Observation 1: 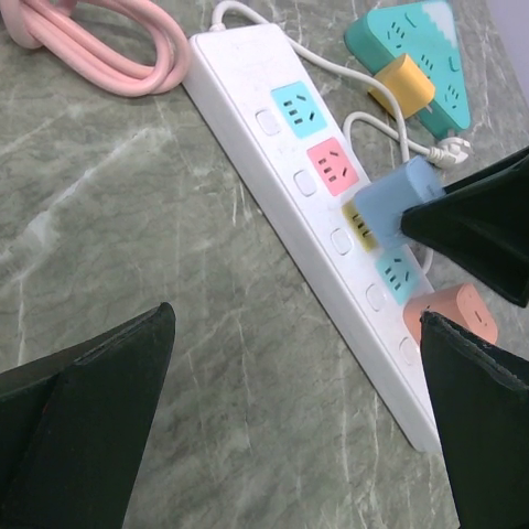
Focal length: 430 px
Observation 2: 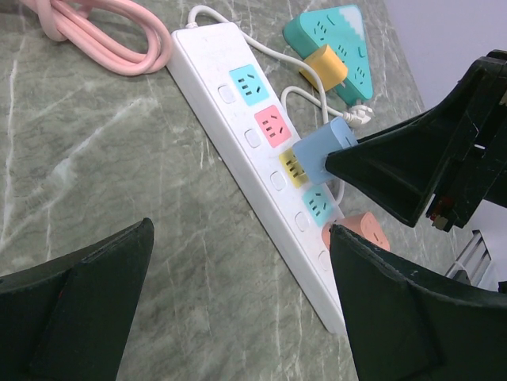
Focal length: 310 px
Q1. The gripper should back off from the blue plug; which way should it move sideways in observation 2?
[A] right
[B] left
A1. B

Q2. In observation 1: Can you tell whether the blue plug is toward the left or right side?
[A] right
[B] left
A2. A

